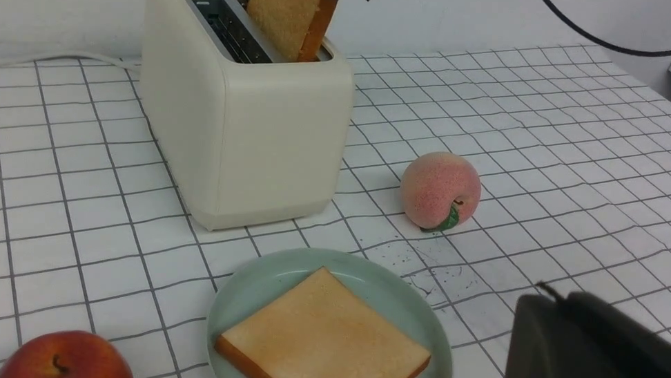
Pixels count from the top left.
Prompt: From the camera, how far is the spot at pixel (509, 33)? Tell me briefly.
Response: The spot at pixel (509, 33) appears at a camera distance of 103.7 centimeters.

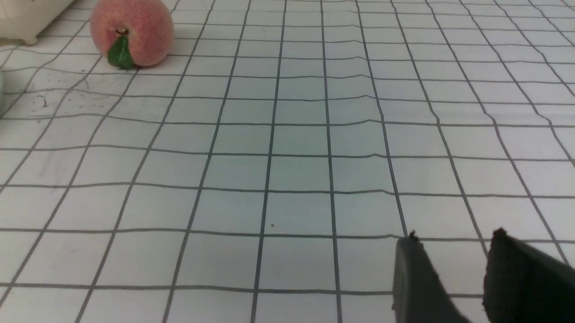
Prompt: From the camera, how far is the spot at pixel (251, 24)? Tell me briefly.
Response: The spot at pixel (251, 24) appears at a camera distance of 50.8 centimeters.

